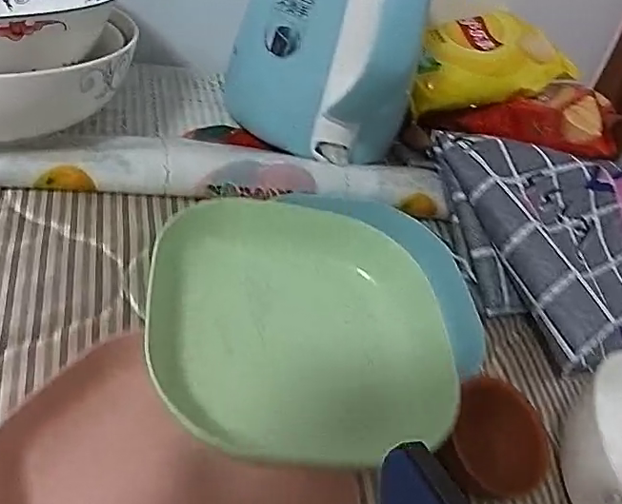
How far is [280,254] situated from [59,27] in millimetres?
183

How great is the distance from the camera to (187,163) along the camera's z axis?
363 millimetres

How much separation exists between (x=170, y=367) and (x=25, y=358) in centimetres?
8.2

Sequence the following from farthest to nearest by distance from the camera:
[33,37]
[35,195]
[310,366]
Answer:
[35,195] > [33,37] > [310,366]

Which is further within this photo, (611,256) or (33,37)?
(611,256)

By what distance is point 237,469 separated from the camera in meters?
0.249

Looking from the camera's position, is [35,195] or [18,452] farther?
[35,195]

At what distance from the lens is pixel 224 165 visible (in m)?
0.371

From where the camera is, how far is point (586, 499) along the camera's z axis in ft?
0.909

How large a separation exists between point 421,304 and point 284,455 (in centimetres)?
11.0

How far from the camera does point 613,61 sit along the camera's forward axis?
64.4 centimetres

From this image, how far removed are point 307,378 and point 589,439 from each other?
16.1 centimetres

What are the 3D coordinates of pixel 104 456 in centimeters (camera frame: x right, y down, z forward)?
(-8.7, 9.0, 23.2)

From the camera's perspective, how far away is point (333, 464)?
0.738 ft

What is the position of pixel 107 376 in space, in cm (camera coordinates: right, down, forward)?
(-9.0, 5.6, 24.6)

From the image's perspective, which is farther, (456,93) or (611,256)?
(456,93)

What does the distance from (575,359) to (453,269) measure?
10.0 cm

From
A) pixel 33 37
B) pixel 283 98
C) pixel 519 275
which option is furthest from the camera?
pixel 283 98

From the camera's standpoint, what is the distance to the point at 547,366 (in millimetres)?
383

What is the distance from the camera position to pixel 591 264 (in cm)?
43.1

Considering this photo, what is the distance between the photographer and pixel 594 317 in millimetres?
345

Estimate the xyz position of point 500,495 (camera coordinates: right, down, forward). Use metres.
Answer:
(0.100, 0.117, 0.265)

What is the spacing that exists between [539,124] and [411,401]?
1.085 ft
